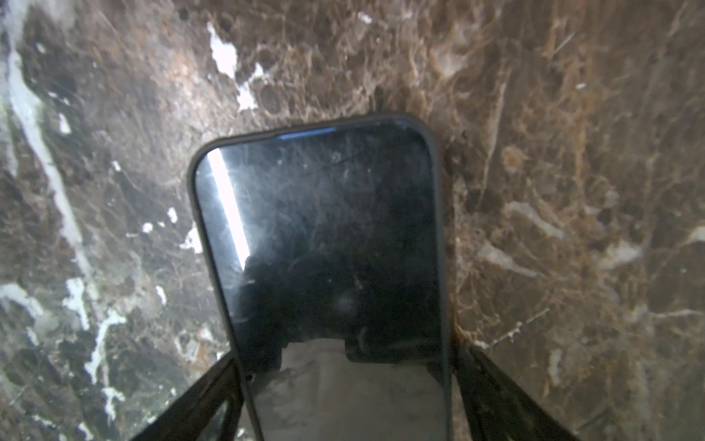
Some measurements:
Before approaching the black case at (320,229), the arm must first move 0.009 m left and 0.047 m up.
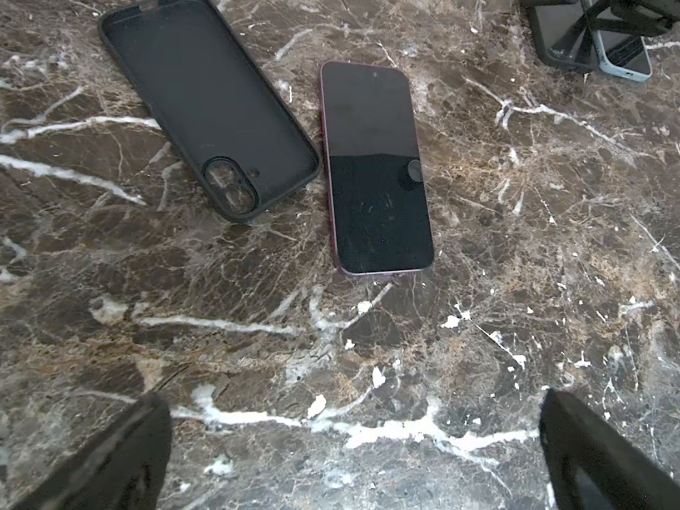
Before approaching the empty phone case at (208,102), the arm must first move 0.092 m left and 0.035 m up.
